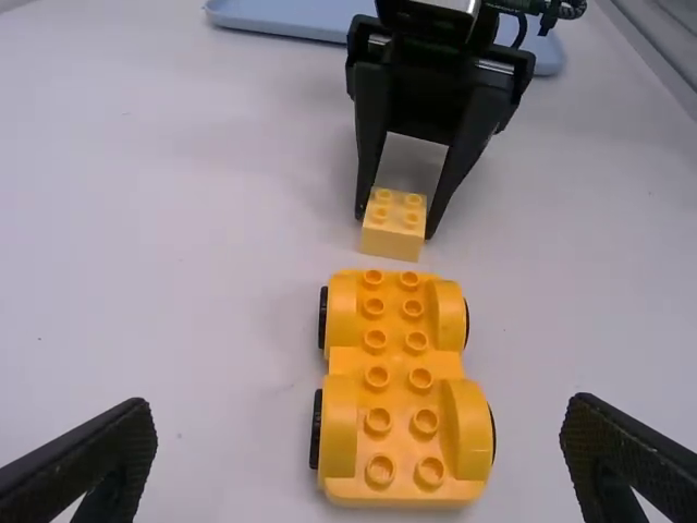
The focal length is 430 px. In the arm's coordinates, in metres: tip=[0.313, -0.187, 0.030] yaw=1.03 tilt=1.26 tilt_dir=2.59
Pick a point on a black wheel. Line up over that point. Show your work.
Black wheel: at (318, 392)
Going straight down, the gripper lands at: (354, 499)
Gap right in the picture ≈ -0.013 m
Gap up in the picture ≈ 0.033 m
Picture right, in the arm's axes = (cos(yaw), sin(yaw)) = (cos(1.03), sin(1.03)) = (0.515, 0.857)
Picture up, in the arm's axes = (-sin(yaw), cos(yaw)) = (-0.857, 0.515)
Move = gap right · picture right + gap up · picture up = -0.013 · (0.515, 0.857) + 0.033 · (-0.857, 0.515) = (-0.035, 0.006) m
New position = tip + move = (0.313, -0.187) + (-0.035, 0.006) = (0.278, -0.181) m
Distance to move = √((-0.035)² + 0.006²) = 0.036 m
Lined up before the move (within 0.02 m)? 0.036 ≥ 0.02, so no
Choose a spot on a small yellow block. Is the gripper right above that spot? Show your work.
Small yellow block: at (393, 231)
Going straight down, the gripper lands at: (354, 499)
Gap right in the picture ≈ 0.019 m
Gap up in the picture ≈ 0.123 m
Picture right, in the arm's axes = (cos(yaw), sin(yaw)) = (cos(1.03), sin(1.03)) = (0.515, 0.857)
Picture up, in the arm's axes = (-sin(yaw), cos(yaw)) = (-0.857, 0.515)
Move = gap right · picture right + gap up · picture up = 0.019 · (0.515, 0.857) + 0.123 · (-0.857, 0.515) = (-0.096, 0.080) m
New position = tip + move = (0.313, -0.187) + (-0.096, 0.080) = (0.217, -0.107) m
Distance to move = √((-0.096)² + 0.080²) = 0.125 m
Lined up (within 0.02 m)? 0.125 ≥ 0.02, so no
